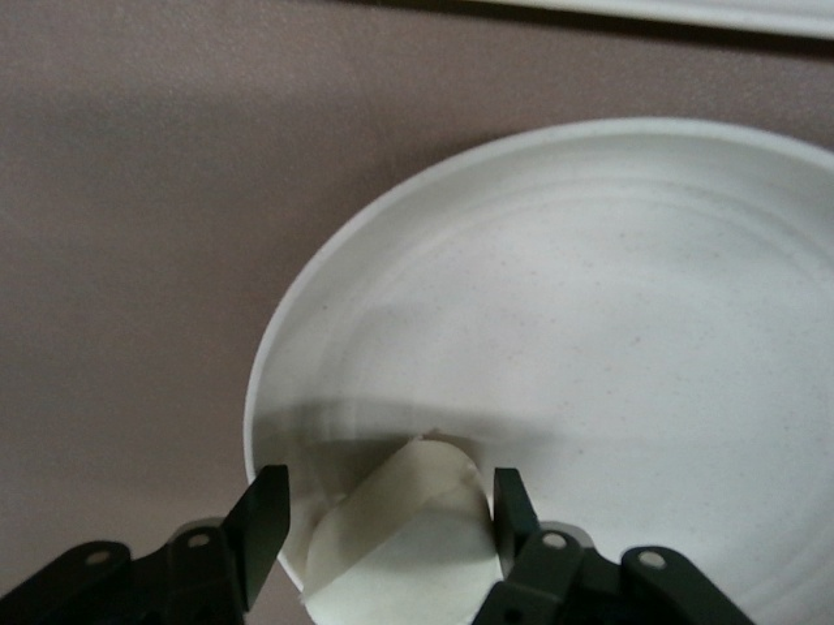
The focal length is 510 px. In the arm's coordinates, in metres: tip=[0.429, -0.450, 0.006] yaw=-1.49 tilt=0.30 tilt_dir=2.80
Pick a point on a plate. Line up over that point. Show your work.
Plate: at (600, 327)
Going straight down, the gripper lands at: (389, 508)
Offset right in the picture ≈ 0.061 m
Offset up in the picture ≈ 0.062 m
Picture right, in the arm's axes = (cos(yaw), sin(yaw)) = (cos(-1.49), sin(-1.49)) = (0.081, -0.997)
Picture up, in the arm's axes = (-sin(yaw), cos(yaw)) = (0.997, 0.081)
Move = offset right × picture right + offset up × picture up = 0.061 × (0.081, -0.997) + 0.062 × (0.997, 0.081) = (0.067, -0.056) m
Goal = tip + move = (0.429, -0.450) + (0.067, -0.056) = (0.496, -0.506) m
Distance to move = √(0.067² + (-0.056)²) = 0.087 m
Lined up before moving (within 0.02 m)? 0.087 ≥ 0.02, so no
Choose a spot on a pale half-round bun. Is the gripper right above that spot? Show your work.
Pale half-round bun: at (405, 534)
Going straight down, the gripper lands at: (389, 508)
Offset right in the picture ≈ 0.009 m
Offset up in the picture ≈ 0.016 m (as if seen from straight overhead; perspective puts the point's pixel below the landing spot)
Picture right, in the arm's axes = (cos(yaw), sin(yaw)) = (cos(-1.49), sin(-1.49)) = (0.081, -0.997)
Picture up, in the arm's axes = (-sin(yaw), cos(yaw)) = (0.997, 0.081)
Move = offset right × picture right + offset up × picture up = 0.009 × (0.081, -0.997) + 0.016 × (0.997, 0.081) = (0.017, -0.008) m
Goal = tip + move = (0.429, -0.450) + (0.017, -0.008) = (0.446, -0.458) m
Distance to move = √(0.017² + (-0.008)²) = 0.019 m
Lined up (within 0.02 m)? 0.019 < 0.02, so yes
